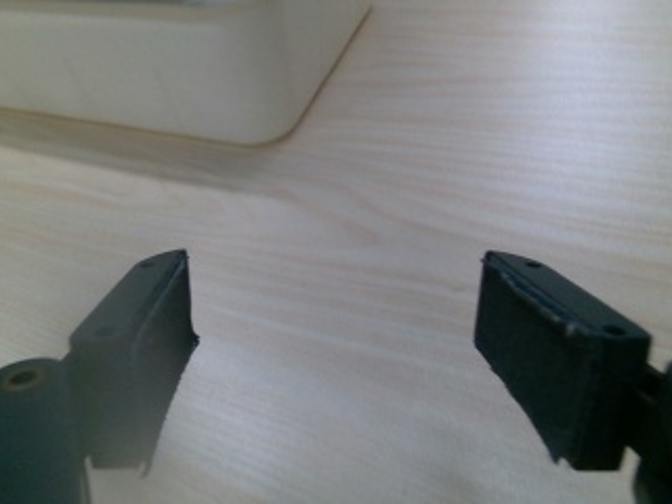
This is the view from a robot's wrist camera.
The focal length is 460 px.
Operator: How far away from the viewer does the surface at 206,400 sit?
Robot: Approx. 15.1 centimetres
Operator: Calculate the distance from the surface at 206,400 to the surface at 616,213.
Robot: Approx. 17.2 centimetres
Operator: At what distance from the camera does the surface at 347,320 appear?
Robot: Approx. 16.7 centimetres
